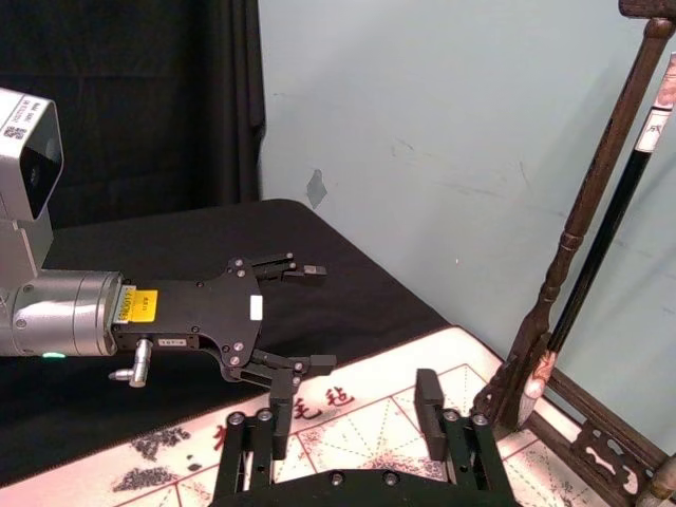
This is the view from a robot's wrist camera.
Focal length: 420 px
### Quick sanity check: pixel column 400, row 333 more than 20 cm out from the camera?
yep

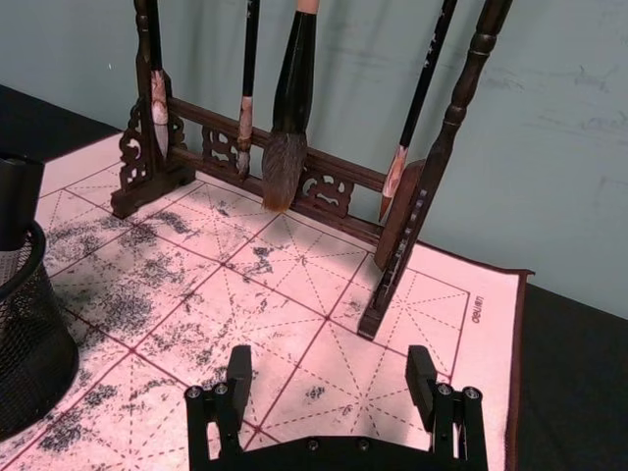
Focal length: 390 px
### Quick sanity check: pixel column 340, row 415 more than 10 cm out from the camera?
yep

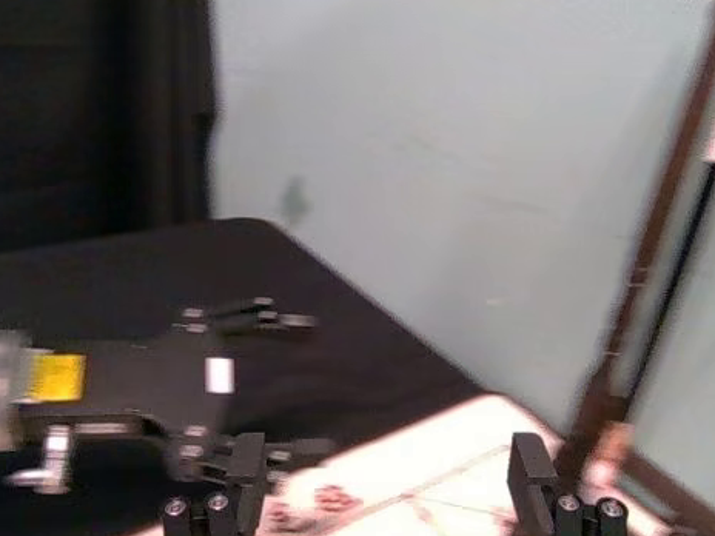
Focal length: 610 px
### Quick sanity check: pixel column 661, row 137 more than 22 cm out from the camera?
yep

